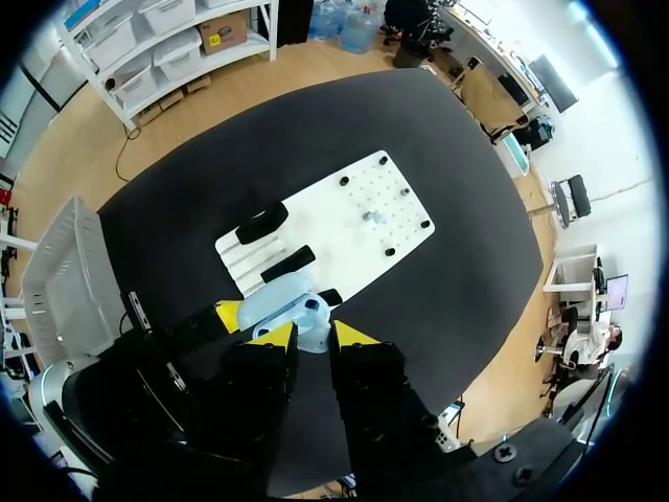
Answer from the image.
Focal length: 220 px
Seen from the camera, of the spot at 204,200 and the spot at 390,174 the further one is the spot at 390,174.
The distance from the camera to the spot at 382,200 is thirteen inches.
By my estimate, the spot at 202,277 is eleven inches from the camera.
Checking the spot at 489,170 against the spot at 338,109, the one with less depth is the spot at 338,109.
The spot at 264,127 lies at roughly twelve inches from the camera.
